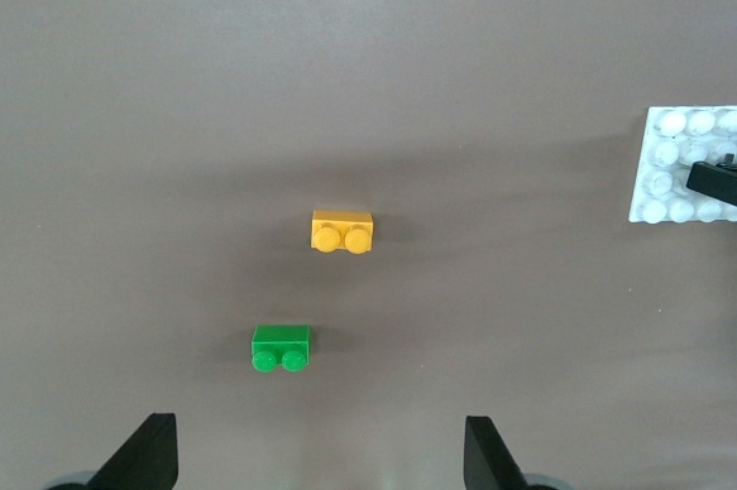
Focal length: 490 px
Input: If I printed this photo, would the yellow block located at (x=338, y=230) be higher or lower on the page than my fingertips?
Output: higher
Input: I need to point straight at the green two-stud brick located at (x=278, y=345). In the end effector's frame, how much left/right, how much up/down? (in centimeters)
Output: left 7.4 centimeters / down 8.5 centimeters
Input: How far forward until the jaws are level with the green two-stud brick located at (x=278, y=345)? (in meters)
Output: 0.375 meters
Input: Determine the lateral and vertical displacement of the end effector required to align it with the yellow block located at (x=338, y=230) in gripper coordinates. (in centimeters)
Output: left 0.6 centimeters / up 4.5 centimeters
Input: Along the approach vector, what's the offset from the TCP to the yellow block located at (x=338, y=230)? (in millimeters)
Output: 340 millimeters
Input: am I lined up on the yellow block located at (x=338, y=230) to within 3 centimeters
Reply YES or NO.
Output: NO
